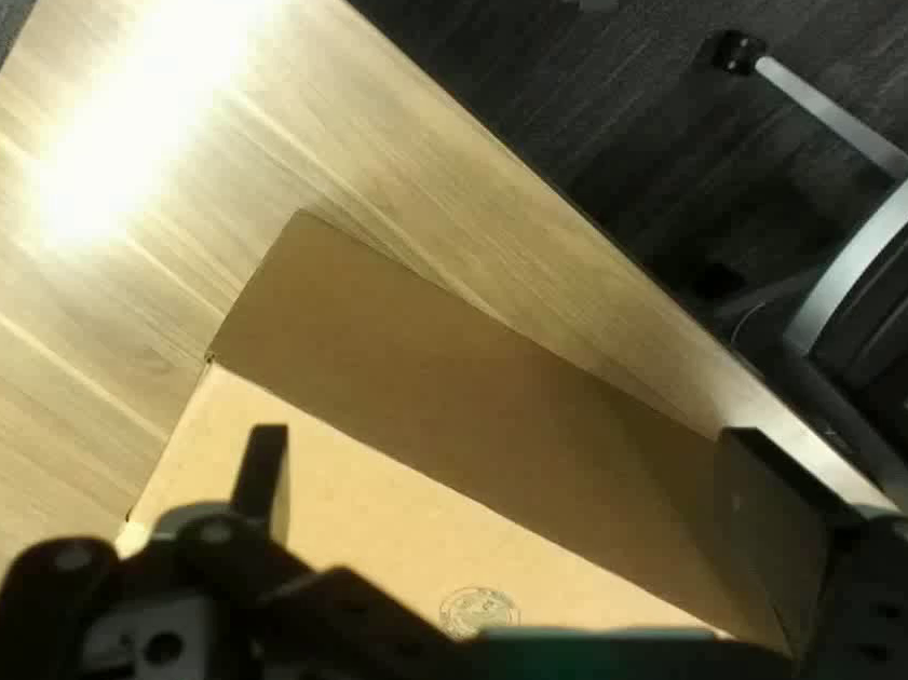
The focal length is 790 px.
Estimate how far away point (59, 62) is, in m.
0.650
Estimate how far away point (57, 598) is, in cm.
9.8
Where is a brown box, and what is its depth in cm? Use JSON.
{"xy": [502, 488], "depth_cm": 48.8}
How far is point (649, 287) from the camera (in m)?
0.660
